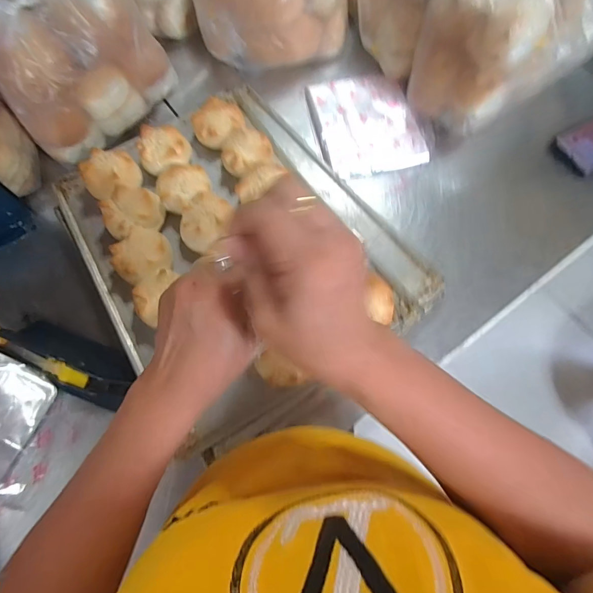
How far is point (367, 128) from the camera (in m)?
0.62
